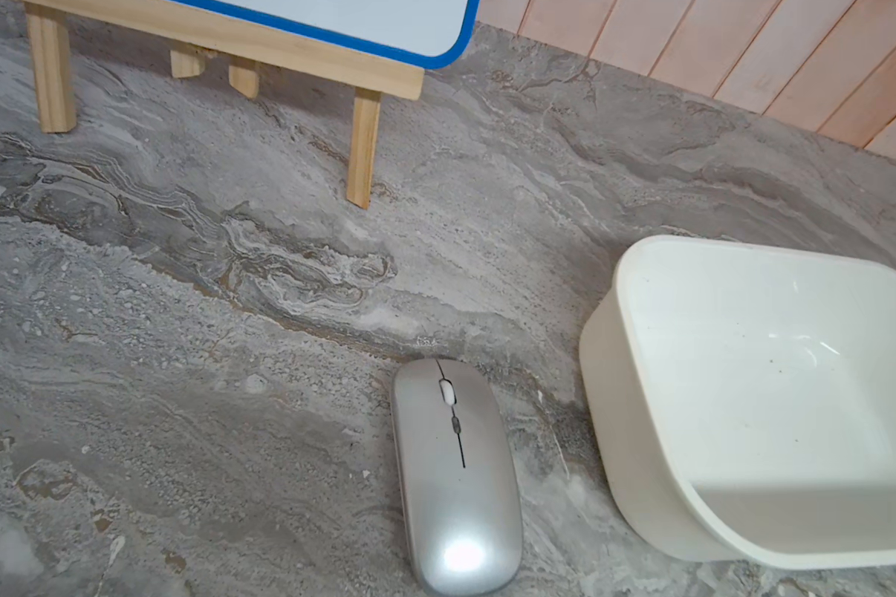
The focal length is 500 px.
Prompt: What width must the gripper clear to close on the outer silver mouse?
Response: ~5.3 centimetres

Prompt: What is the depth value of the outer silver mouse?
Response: ~23.3 centimetres

